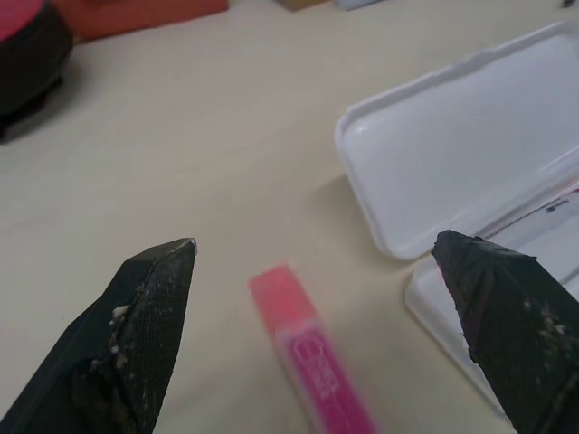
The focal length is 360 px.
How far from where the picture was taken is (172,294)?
0.270 ft

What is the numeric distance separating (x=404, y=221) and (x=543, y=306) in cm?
13.8

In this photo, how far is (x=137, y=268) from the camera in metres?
0.074

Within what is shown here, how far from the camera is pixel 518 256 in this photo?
76 millimetres

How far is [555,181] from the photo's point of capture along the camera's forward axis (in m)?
0.226

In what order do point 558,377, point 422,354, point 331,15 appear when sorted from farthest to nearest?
1. point 331,15
2. point 422,354
3. point 558,377

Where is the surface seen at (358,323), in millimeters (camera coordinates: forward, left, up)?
(186, -36, -54)

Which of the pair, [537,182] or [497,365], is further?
[537,182]

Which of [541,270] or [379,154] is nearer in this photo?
[541,270]

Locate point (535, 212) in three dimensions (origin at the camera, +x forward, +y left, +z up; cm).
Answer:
(20.8, -14.4, 0.4)

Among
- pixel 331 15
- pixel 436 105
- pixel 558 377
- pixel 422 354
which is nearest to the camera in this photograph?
pixel 558 377

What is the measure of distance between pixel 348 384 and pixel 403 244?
0.081m

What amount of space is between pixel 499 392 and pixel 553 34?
0.248 meters

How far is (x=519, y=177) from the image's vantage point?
225 millimetres

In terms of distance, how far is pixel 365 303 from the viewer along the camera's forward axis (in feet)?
0.631

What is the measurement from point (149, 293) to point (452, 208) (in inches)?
7.41

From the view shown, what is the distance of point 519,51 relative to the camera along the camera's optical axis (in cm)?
21.9

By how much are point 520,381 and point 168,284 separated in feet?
0.243

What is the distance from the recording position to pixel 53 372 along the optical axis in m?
0.055

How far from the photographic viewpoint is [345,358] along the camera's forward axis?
0.174m

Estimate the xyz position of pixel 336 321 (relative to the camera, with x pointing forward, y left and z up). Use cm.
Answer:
(18.7, -2.5, -5.4)
